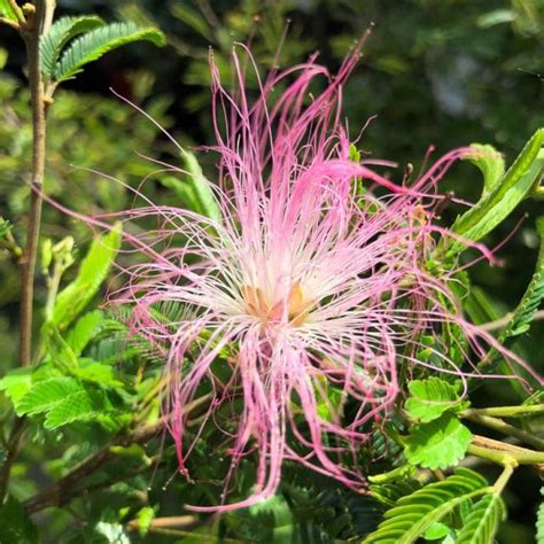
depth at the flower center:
0.16 metres
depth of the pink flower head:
0.16 metres
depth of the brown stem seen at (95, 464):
0.17 metres
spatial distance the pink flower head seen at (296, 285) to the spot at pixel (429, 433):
0.03 metres
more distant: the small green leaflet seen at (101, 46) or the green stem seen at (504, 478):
The small green leaflet
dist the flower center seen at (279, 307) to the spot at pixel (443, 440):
0.03 metres
